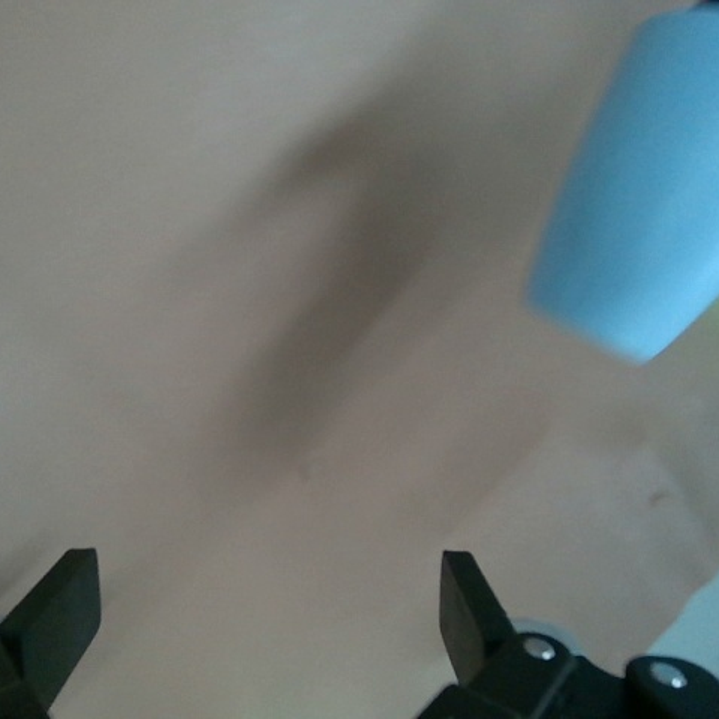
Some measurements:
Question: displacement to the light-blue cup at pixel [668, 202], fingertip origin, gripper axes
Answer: right 19.2 centimetres, then up 13.2 centimetres, then forward 13.7 centimetres

